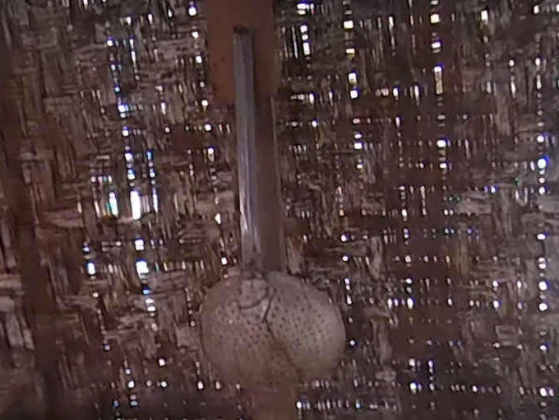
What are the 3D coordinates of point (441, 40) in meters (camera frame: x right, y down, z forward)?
(0.231, -0.240, 0.781)

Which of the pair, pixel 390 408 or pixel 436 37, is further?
pixel 390 408

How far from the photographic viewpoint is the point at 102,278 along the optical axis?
90.1cm

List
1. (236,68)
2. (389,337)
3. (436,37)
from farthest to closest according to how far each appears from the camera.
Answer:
1. (389,337)
2. (436,37)
3. (236,68)

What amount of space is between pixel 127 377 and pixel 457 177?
629 millimetres

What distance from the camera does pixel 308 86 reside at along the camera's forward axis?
81.3cm

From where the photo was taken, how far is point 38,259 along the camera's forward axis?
2.999 ft

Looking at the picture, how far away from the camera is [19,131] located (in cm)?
88.4

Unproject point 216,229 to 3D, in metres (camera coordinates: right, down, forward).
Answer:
(-0.097, 0.030, 0.862)

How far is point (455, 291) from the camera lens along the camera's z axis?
32.89 inches

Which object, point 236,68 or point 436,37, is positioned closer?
point 236,68

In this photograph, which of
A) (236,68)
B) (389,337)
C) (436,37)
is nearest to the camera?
(236,68)

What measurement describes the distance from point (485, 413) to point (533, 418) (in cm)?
6.9

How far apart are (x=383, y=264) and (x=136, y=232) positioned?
1.265 feet

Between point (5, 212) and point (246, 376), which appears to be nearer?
point (246, 376)

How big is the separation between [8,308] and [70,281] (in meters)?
0.130

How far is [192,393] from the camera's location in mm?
935

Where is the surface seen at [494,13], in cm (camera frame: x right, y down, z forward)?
(29.8, -27.2, 76.0)

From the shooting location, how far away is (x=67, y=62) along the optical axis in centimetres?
85.1

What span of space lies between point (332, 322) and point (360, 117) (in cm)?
30.9

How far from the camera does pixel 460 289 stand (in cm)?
83.4

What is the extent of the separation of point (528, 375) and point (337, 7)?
24.32 inches

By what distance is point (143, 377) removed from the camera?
3.093 feet
